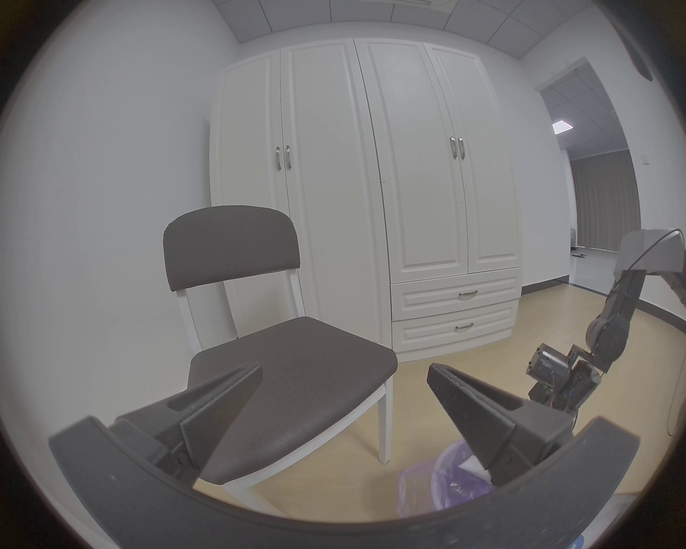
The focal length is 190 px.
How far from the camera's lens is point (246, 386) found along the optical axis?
0.239 feet

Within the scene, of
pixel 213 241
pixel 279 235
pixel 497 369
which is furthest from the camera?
pixel 497 369

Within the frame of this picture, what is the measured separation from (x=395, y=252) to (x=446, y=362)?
635 millimetres

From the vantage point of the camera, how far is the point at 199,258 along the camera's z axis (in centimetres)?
39.7

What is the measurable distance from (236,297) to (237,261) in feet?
1.51

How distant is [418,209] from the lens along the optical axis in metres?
0.74

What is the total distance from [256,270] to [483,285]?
39.61 inches

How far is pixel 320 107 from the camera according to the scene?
651 mm

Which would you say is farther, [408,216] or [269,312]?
[269,312]

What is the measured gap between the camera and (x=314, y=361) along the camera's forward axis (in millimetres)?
342

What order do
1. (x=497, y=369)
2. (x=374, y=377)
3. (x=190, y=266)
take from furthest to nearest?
(x=497, y=369) → (x=190, y=266) → (x=374, y=377)

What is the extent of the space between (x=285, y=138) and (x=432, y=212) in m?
0.73

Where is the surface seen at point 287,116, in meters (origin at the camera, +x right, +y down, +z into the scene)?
(-0.249, -0.721, 0.660)

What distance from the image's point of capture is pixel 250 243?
1.598 ft

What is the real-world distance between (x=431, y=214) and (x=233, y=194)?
900 mm

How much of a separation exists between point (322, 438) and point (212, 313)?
1.03 meters

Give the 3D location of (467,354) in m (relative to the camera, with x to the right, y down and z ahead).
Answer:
(0.688, 0.433, 0.855)

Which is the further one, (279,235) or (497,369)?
(497,369)

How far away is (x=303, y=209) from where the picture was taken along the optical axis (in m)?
0.75

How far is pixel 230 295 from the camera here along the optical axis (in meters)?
0.83

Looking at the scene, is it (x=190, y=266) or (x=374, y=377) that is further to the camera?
(x=190, y=266)

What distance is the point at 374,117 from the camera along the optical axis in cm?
65.9

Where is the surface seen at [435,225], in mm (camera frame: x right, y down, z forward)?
(413, -222, 756)
